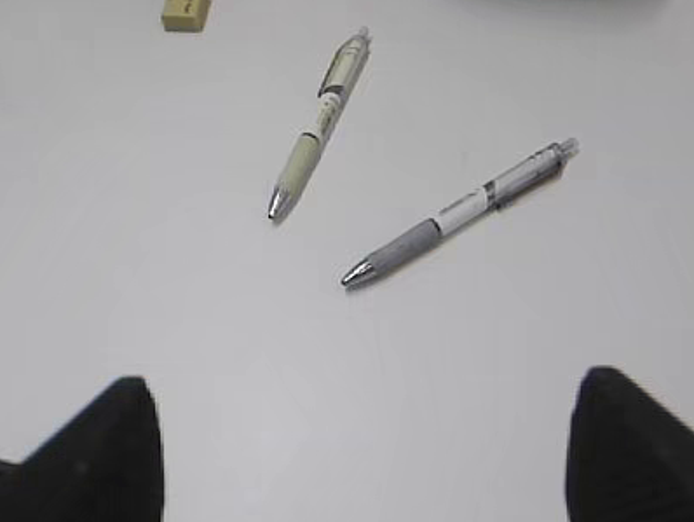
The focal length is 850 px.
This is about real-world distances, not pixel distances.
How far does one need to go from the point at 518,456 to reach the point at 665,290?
0.351 feet

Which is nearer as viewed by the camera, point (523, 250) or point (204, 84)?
point (523, 250)

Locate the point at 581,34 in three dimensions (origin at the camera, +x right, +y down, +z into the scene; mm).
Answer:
(134, -129, 485)

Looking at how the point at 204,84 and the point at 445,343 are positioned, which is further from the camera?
the point at 204,84

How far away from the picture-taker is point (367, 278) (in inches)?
15.44

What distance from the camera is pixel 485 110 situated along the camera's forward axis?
0.454 m

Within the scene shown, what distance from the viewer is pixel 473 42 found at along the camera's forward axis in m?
0.487

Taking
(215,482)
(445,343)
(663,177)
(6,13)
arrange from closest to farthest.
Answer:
(215,482) < (445,343) < (663,177) < (6,13)

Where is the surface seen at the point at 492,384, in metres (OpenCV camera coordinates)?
(0.062, 0.052, 0.360)

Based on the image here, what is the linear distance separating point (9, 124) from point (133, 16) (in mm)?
102

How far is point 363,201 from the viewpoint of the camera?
423mm

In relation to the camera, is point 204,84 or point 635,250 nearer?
point 635,250

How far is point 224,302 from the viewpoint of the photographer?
39.3cm

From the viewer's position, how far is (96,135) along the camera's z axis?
461 mm

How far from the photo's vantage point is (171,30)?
0.508 metres

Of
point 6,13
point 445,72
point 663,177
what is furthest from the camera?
point 6,13

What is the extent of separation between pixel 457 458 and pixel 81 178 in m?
0.240

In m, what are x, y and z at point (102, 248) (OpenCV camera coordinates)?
(-0.118, -0.006, 0.417)

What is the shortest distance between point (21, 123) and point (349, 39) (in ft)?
0.610

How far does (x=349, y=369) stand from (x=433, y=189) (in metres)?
0.108

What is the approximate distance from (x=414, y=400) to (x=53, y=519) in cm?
28.1

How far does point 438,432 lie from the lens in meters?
0.349

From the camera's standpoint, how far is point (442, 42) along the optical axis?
1.602 feet
